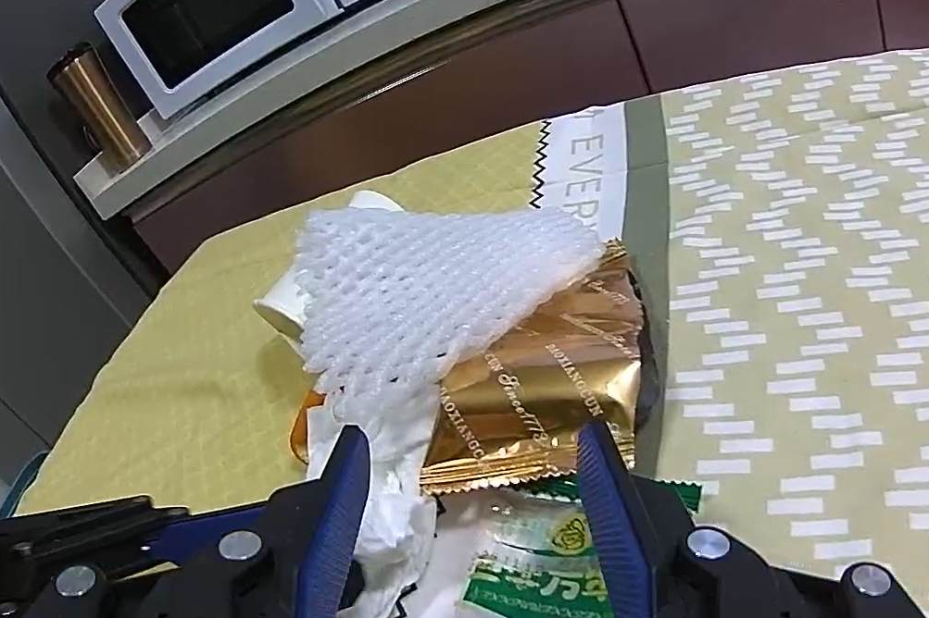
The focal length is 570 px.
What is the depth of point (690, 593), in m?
0.069
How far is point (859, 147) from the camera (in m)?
0.215
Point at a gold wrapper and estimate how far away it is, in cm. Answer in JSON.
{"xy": [541, 390], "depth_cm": 16.7}
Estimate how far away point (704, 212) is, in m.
0.234
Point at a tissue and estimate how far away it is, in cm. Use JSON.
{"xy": [393, 529], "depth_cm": 15.6}
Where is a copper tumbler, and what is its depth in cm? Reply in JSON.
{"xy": [101, 113], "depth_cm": 66.1}
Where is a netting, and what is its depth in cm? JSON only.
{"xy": [430, 298], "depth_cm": 19.0}
